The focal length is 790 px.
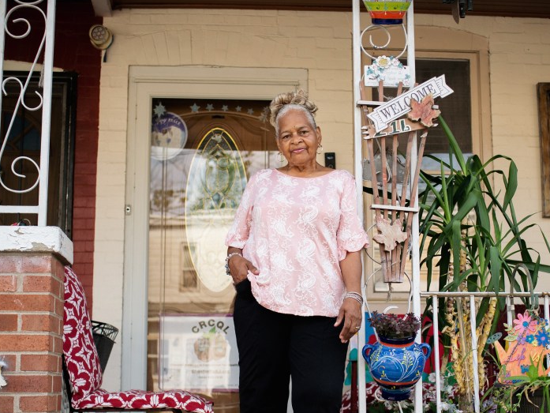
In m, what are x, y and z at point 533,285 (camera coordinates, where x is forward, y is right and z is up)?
(3.39, 1.13, -0.34)

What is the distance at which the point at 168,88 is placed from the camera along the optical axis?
16.7 ft

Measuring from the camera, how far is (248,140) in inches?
204

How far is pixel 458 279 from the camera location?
11.4 feet

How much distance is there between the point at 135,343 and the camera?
4767 millimetres

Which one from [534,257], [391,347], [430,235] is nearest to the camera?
[391,347]

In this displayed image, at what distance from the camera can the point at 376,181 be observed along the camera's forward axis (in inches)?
129

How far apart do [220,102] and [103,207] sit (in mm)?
1003

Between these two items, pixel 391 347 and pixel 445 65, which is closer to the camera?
pixel 391 347

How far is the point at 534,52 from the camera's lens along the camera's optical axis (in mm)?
5216

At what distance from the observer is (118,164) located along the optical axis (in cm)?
494

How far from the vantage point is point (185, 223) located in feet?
16.6

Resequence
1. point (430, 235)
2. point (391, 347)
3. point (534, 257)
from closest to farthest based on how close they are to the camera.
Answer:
point (391, 347)
point (430, 235)
point (534, 257)

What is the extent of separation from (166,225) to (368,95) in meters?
1.94

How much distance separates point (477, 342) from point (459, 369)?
0.15 m

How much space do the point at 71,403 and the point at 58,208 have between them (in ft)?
6.13

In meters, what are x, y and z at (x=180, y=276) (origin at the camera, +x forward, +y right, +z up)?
(4.98, -0.59, -0.44)

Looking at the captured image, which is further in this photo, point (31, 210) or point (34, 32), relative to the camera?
point (34, 32)

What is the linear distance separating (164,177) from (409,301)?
2303 millimetres

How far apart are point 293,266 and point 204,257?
2155 millimetres

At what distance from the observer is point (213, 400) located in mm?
4837

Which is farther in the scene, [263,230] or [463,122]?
[463,122]

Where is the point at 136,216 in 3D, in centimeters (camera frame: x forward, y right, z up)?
(491, -84, -7)
